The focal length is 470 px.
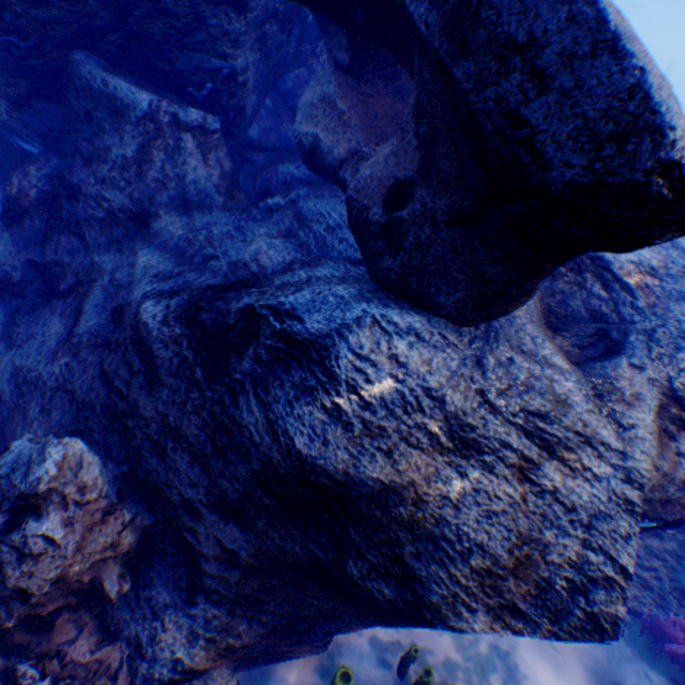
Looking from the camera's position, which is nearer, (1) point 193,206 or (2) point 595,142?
(2) point 595,142

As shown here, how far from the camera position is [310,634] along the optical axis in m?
3.27

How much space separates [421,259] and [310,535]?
1465 mm

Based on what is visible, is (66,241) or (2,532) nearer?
(2,532)

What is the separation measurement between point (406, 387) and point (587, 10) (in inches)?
57.4

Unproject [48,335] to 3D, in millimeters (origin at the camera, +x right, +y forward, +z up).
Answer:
(-2365, 3692, 66)

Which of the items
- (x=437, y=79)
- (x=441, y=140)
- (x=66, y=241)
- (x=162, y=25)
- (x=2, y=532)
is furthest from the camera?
(x=66, y=241)

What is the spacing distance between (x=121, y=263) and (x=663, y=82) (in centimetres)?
346

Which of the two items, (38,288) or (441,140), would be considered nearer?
(441,140)

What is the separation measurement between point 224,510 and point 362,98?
112 inches

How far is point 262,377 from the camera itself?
2324 millimetres

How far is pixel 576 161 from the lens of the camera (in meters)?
1.36

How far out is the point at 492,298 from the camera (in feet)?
6.86

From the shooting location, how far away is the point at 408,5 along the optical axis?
173 centimetres

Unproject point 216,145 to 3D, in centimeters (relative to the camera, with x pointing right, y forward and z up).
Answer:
(-105, 378, 164)

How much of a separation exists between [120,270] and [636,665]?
5382 mm

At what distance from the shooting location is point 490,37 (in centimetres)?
151

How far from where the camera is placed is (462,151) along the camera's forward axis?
192 centimetres

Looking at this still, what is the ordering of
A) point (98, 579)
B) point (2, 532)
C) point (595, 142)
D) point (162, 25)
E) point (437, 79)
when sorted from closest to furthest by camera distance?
point (595, 142)
point (437, 79)
point (2, 532)
point (98, 579)
point (162, 25)

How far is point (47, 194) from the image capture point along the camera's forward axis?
3855 millimetres

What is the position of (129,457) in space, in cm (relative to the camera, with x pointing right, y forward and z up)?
(-131, 285, -70)

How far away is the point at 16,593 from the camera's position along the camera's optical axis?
7.49ft

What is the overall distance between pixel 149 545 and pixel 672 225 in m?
2.97
